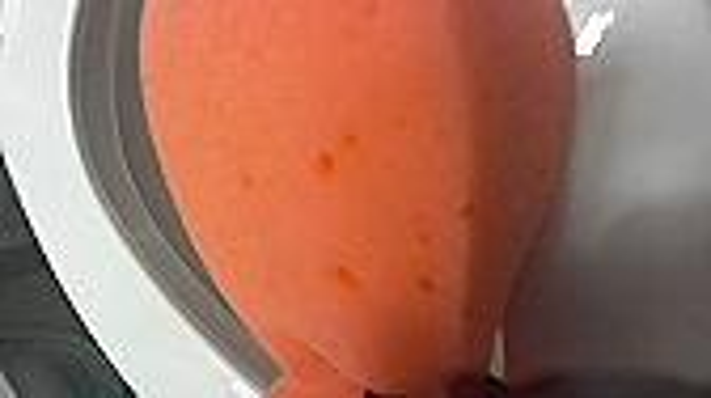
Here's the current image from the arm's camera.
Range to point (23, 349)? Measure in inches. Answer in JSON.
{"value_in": 28.1}
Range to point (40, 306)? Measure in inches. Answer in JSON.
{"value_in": 31.7}
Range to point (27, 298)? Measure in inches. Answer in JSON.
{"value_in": 31.6}
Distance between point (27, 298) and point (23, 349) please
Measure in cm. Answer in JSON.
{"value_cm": 13.5}
